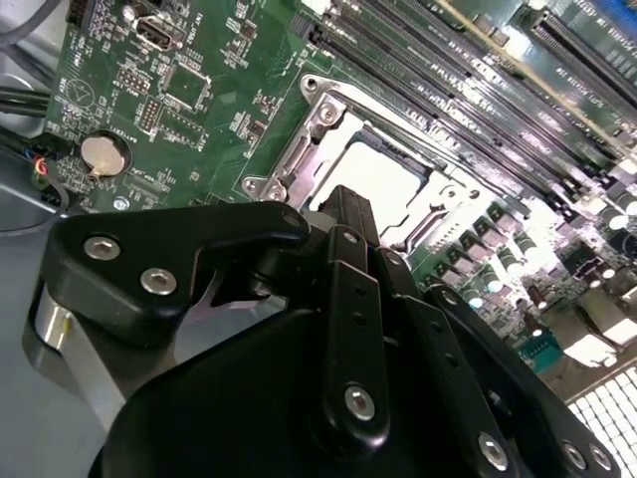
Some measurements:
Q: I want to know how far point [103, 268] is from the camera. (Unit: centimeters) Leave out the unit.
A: 7.1
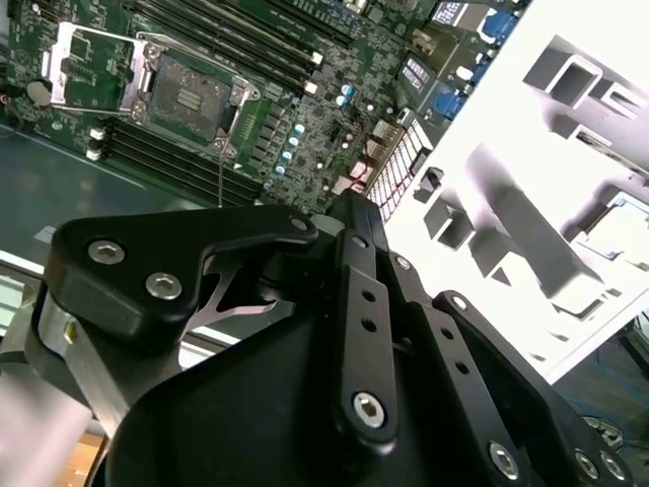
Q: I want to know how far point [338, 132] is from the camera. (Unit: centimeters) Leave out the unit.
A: 33.2
